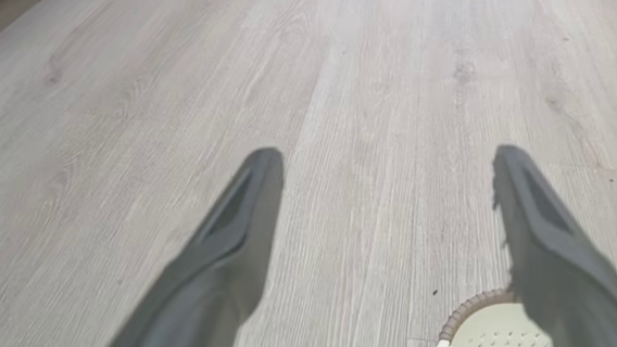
Query: In this image, is pixel column 466, row 82 over 80 inches away from the camera? Reply YES or NO.
Result: NO
Query: How far away does pixel column 575, row 192 sit from the point where this was shot?
Result: About 29.4 inches from the camera.
Query: Give the range difference of pixel column 80, row 106 relative to pixel column 450, row 181.
Result: Approximately 5.8 inches.
Query: What's the camera depth reading for pixel column 276, row 127?
Result: Roughly 34.4 inches from the viewpoint.
Query: Distance between pixel column 466, row 82 and pixel column 575, row 192 please
Result: Around 11.9 inches, point to point.
Query: Can you tell how far pixel column 383, row 185 is from the camera?
Result: I'd say 30.6 inches.
Query: Please report the distance between the lens and pixel column 127, row 115.
Result: Around 35.6 inches.
Query: Find the real distance, not the image one, between pixel column 127, row 115 and pixel column 276, row 127.
Result: Roughly 9.3 inches.
